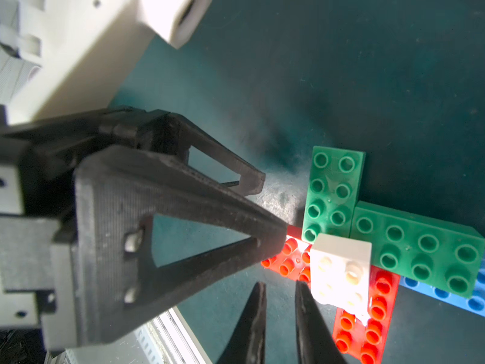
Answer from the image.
Do you know how wide the white square brick at column 340, row 255 is?
Roughly 3.3 cm.
What's the depth of the white square brick at column 340, row 255 in this frame?
Roughly 11.7 cm.
